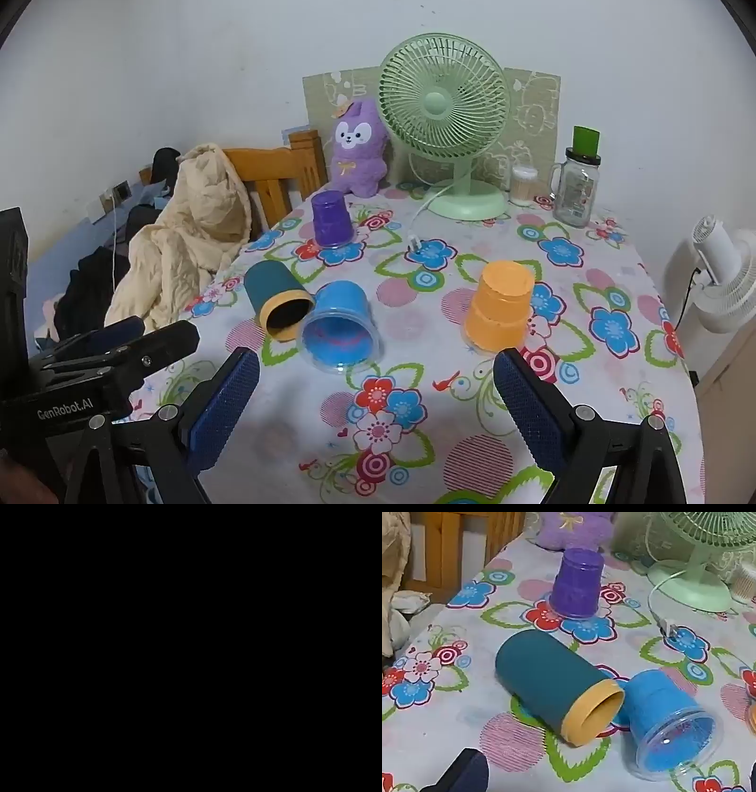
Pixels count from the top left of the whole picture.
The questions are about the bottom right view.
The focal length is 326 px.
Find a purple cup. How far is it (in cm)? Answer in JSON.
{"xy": [577, 582], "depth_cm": 38.6}
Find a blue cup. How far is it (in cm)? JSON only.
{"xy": [667, 724], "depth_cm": 23.6}
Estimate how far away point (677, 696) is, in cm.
25.7
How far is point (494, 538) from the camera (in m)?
0.61
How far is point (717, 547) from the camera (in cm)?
47.7
